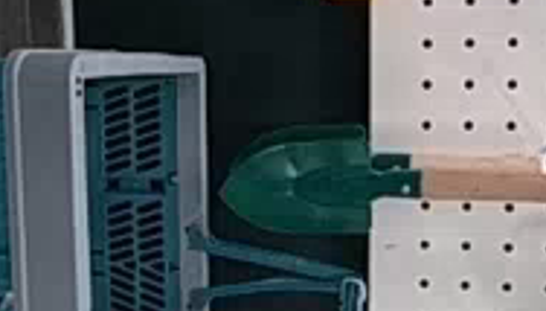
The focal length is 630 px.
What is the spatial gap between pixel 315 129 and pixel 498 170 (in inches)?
4.70

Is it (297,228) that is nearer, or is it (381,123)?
(297,228)

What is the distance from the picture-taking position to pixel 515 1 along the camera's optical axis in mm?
436

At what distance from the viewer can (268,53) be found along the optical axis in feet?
1.70

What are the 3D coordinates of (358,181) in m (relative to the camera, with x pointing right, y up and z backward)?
(0.054, -0.016, -0.398)

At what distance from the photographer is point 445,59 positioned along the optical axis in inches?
17.67

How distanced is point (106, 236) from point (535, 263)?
307mm

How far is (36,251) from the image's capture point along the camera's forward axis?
0.26m

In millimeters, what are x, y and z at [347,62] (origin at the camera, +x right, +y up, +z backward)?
(60, 76, -507)

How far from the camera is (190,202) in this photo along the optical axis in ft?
1.45

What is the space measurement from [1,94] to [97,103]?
189 mm

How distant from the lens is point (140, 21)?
1.758 ft

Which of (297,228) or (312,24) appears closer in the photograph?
(297,228)

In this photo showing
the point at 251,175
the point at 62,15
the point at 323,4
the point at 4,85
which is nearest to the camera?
the point at 4,85

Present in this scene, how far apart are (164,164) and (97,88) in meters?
0.07

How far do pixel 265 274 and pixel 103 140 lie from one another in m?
0.18

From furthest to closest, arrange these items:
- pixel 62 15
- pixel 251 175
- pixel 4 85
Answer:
pixel 62 15 → pixel 251 175 → pixel 4 85

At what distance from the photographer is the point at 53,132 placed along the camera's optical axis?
253 mm

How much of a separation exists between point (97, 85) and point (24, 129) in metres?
0.19

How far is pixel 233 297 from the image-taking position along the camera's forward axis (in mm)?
546

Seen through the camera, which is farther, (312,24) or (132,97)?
(312,24)

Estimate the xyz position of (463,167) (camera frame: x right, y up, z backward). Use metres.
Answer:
(0.129, -0.007, -0.432)

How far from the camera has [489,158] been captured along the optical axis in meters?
0.44
